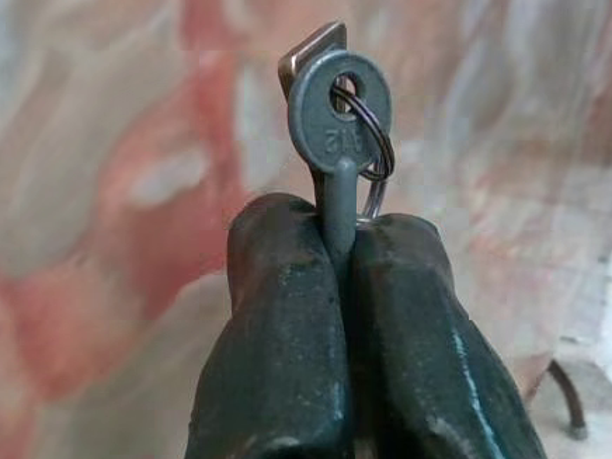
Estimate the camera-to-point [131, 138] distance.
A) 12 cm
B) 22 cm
A
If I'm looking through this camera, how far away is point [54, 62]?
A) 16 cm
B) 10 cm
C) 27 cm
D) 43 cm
B
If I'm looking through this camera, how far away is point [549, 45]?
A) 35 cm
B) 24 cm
A
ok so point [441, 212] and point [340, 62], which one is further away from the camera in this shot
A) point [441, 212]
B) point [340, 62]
A
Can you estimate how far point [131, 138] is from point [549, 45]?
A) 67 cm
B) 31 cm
B
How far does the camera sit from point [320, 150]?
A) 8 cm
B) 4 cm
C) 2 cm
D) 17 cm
A
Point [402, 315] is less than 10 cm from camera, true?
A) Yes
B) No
A
